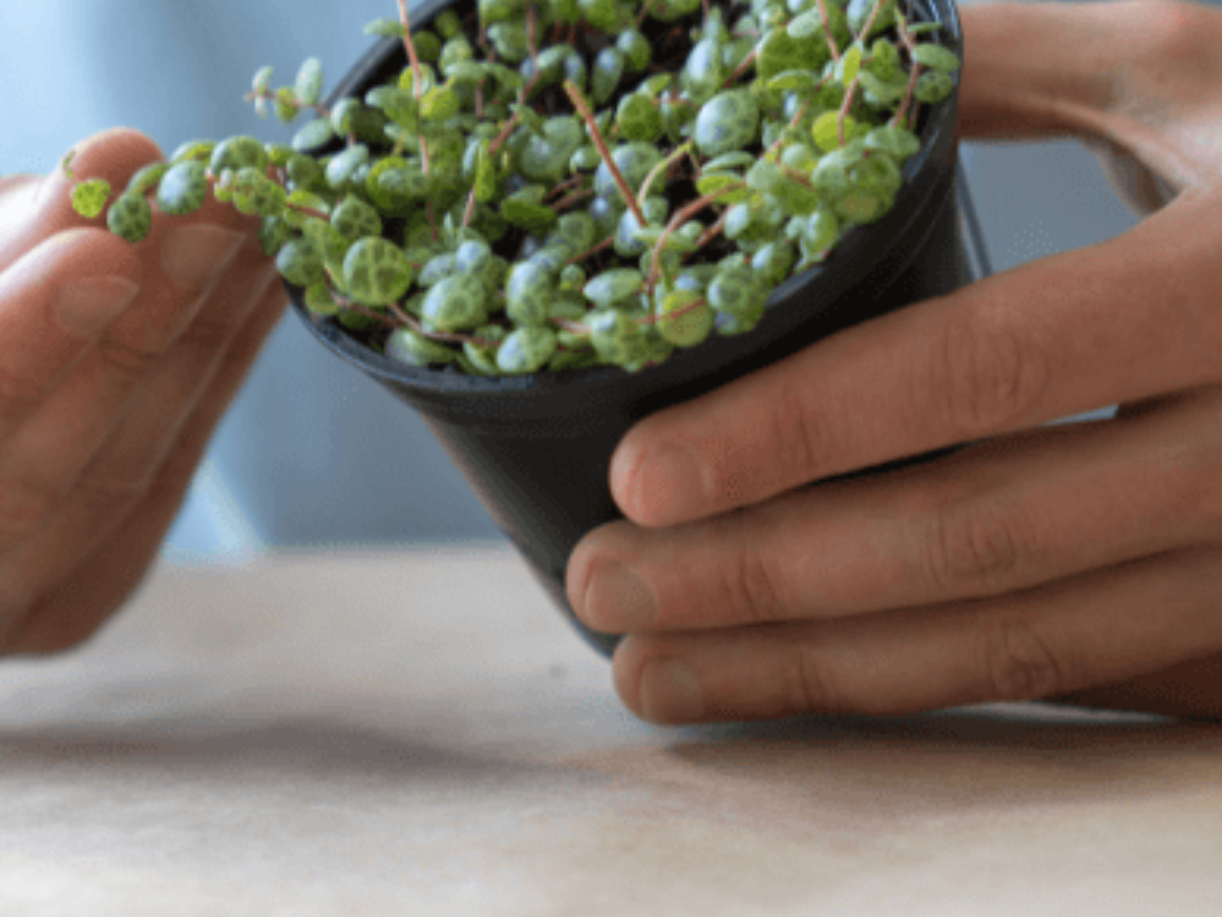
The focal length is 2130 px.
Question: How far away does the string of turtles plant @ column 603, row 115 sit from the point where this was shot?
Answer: Approx. 326 mm

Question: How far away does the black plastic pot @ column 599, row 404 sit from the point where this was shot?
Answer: Approx. 285 mm

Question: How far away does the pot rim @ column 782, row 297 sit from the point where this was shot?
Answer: Approx. 277 mm

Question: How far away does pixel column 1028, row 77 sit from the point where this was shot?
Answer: Approx. 347 mm

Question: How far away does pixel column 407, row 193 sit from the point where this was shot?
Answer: Approx. 307 mm

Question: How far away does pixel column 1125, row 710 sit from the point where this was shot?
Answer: Approx. 332 mm

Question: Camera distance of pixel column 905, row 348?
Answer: Approx. 288 mm

